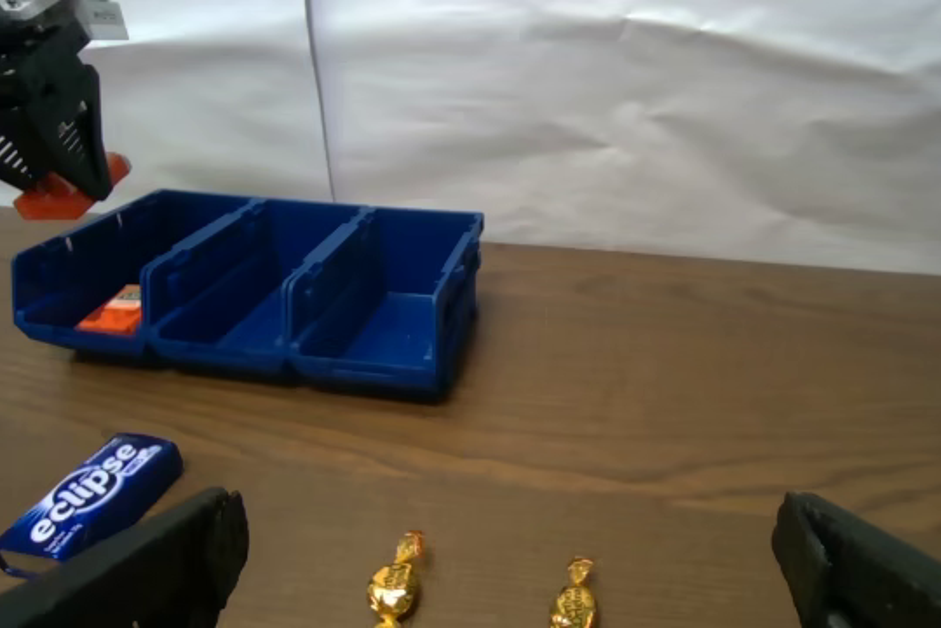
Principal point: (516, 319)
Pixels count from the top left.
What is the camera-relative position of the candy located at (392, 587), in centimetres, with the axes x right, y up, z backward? [-5.6, -12.1, -25.8]
